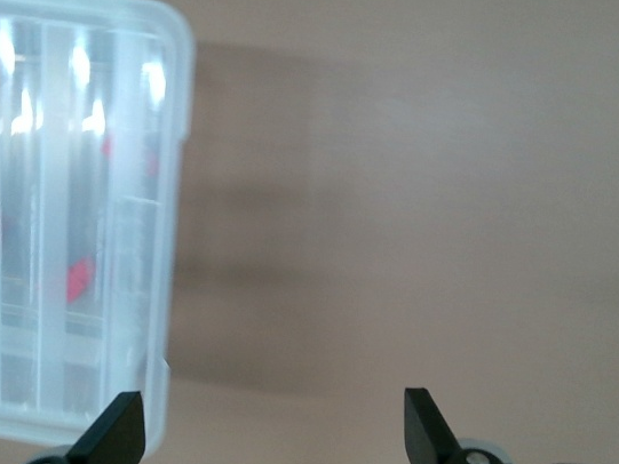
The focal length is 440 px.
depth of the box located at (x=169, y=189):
34.9 centimeters.
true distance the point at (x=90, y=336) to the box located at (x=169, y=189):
16.3 centimeters.
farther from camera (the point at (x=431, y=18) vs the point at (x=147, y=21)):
The point at (x=431, y=18).
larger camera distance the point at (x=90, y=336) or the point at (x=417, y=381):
The point at (x=417, y=381).
